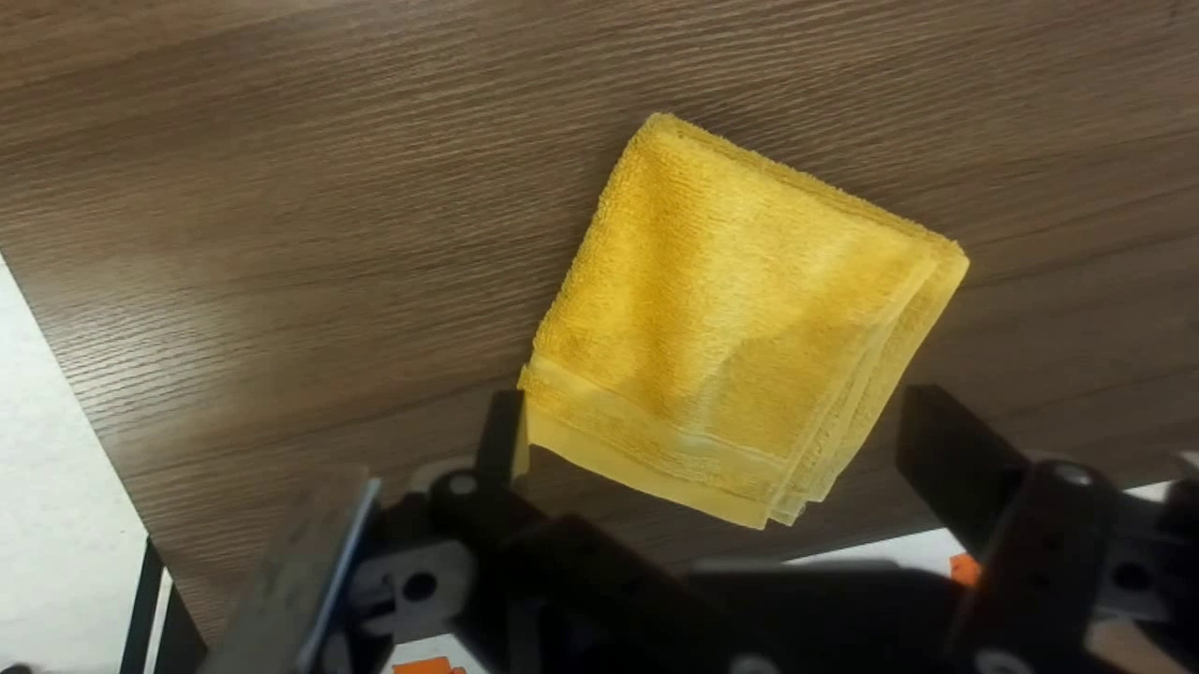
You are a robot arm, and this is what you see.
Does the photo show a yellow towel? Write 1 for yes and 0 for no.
1
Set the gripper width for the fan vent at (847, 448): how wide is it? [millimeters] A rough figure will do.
I don't see a fan vent.
